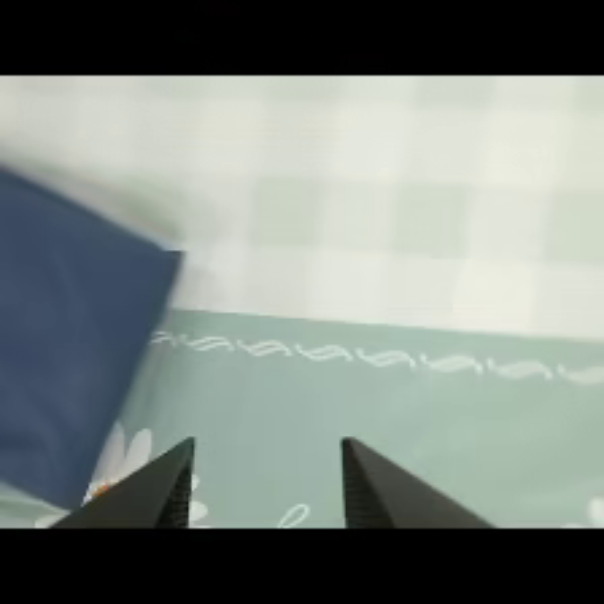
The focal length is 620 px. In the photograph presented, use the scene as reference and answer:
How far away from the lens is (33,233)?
1.240ft

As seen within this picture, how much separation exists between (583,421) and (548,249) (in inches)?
3.77

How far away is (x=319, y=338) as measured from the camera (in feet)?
1.201

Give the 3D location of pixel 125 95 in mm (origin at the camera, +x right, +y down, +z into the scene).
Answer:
(-82, -144, 372)

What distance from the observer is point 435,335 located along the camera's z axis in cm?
35.1

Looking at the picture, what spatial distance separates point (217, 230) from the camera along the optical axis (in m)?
0.372

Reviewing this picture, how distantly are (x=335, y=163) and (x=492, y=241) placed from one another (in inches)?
3.81

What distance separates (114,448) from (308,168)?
21.6cm

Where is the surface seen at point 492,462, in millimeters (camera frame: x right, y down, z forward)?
(130, 72, 350)

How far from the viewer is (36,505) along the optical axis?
1.387ft

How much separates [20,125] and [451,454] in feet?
1.084

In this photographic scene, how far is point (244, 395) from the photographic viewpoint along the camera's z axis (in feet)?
1.249

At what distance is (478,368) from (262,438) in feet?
0.438

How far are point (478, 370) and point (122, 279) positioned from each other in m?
0.214

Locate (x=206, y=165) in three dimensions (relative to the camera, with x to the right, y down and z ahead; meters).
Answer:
(-0.033, -0.101, 0.367)

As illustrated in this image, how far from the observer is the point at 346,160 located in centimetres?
34.9

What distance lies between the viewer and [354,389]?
1.195 feet

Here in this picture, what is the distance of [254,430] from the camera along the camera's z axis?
0.381 m
